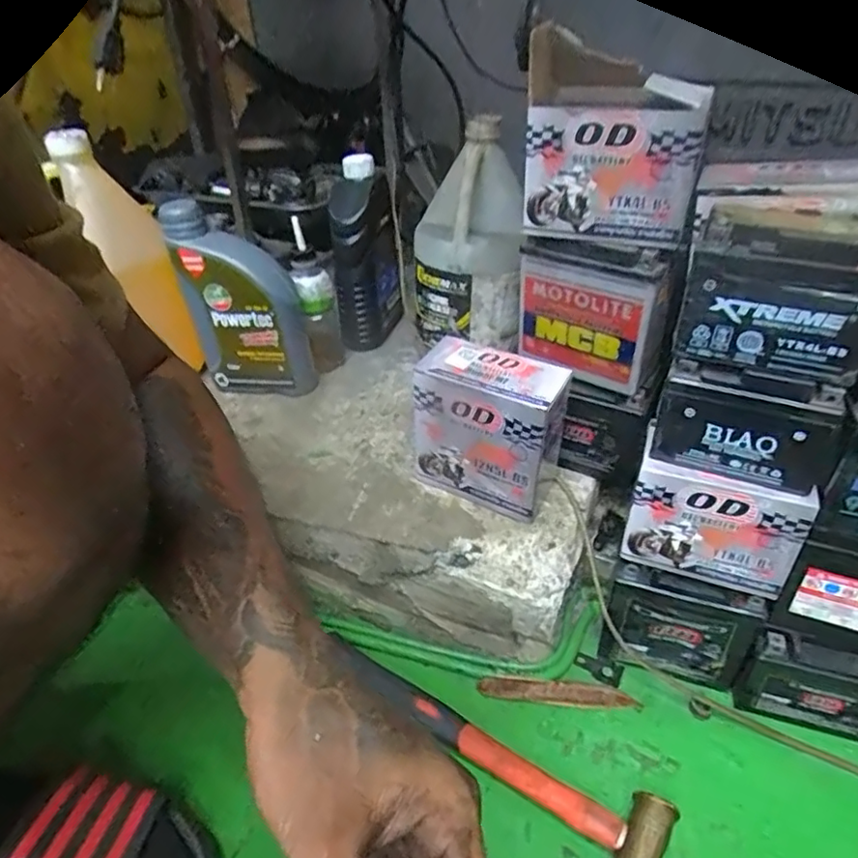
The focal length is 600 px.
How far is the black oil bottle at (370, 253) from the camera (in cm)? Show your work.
Edges: (353, 155), (376, 349)
Real size ~ 25.6 cm
Size in the image = sqrt((376 - 353)**2 + (349 - 155)**2) = 195 px
Distance from the camera = focal length * real size / size in the image = 600 * 25.6 / 195 = 78.8 cm
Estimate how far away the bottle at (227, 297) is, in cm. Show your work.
Edges: (193, 199), (260, 393)
Real size ~ 23.7 cm
Size in the image = sqrt((260 - 193)**2 + (393 - 199)**2) = 205 px
Distance from the camera = focal length * real size / size in the image = 600 * 23.7 / 205 = 69.4 cm
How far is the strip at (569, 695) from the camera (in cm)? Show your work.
Edges: (477, 689), (637, 701)
Real size ~ 14.3 cm
Size in the image = sqrt((637 - 477)**2 + (701 - 689)**2) = 160 px
Distance from the camera = focal length * real size / size in the image = 600 * 14.3 / 160 = 53.6 cm
